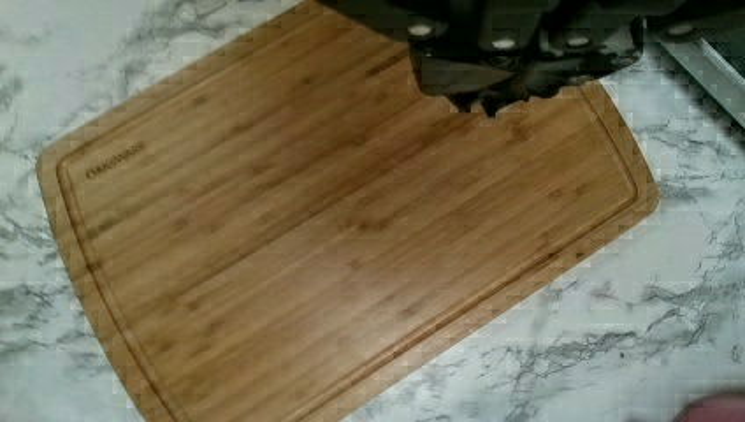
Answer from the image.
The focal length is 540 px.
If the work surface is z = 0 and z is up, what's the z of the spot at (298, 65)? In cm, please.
1.6 cm
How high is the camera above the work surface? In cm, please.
41.6 cm
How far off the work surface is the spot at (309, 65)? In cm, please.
1.6 cm
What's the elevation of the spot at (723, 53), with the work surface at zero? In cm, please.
5.0 cm
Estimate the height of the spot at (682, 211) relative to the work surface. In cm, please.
0.0 cm
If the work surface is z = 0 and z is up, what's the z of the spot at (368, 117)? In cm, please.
1.5 cm
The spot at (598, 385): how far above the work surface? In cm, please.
0.0 cm
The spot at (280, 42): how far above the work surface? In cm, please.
1.5 cm
